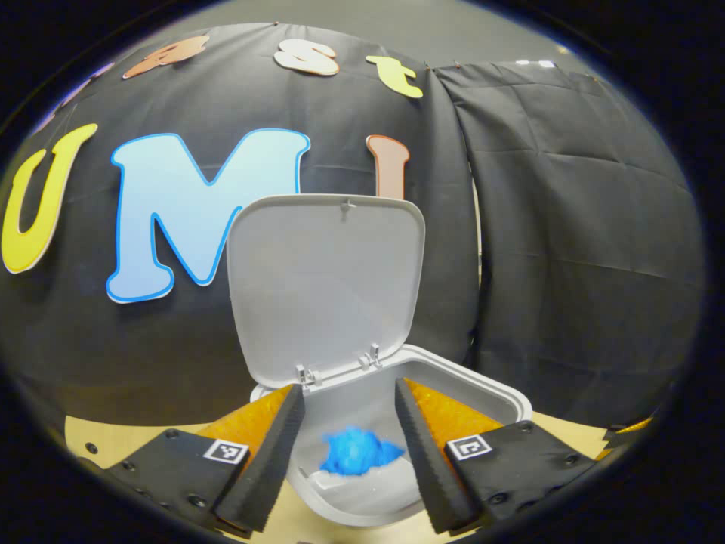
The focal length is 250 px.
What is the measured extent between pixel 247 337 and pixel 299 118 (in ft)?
1.58

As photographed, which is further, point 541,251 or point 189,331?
point 541,251

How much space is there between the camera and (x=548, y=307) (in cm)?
48.5

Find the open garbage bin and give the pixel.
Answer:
(504, 397)

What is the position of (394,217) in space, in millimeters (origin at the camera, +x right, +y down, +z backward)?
(32, -60, -229)

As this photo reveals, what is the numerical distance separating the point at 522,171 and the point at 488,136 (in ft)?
0.54

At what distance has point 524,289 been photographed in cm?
54.3

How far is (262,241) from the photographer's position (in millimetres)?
169

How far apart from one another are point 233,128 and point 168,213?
21.3 centimetres

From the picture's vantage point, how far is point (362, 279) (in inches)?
9.03

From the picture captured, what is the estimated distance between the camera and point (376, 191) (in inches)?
21.12

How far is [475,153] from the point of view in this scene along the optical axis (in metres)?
0.58

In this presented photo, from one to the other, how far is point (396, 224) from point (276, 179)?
0.28 meters

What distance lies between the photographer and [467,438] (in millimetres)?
63

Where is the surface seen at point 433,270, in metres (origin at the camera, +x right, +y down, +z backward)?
(0.201, -0.005, -0.666)

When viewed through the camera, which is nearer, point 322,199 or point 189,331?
point 322,199

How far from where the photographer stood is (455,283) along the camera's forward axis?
679 mm
